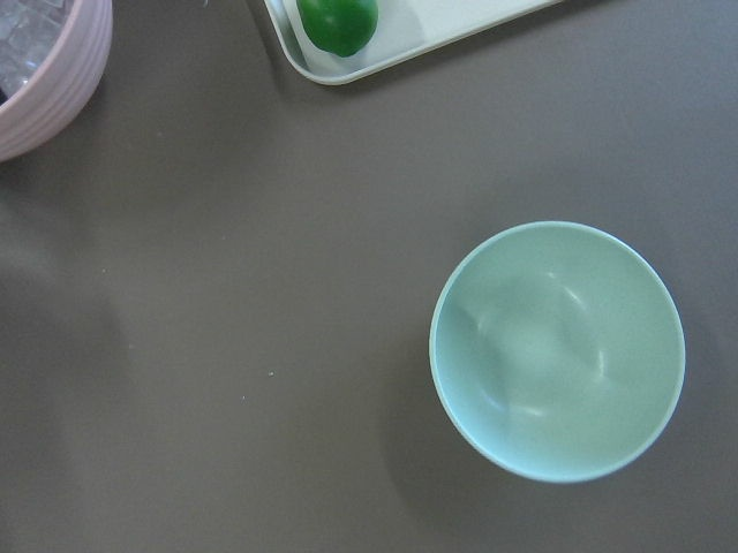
Is the distance from the camera to point (92, 506) smaller than the distance from the camera to point (266, 44)? Write 1 for yes and 0 for no. 1
How far does point (318, 456) sit from point (45, 483)? Around 6.1 in
Is point (45, 483) at less than 6 in from the camera? Write 1 for yes and 0 for no. 0
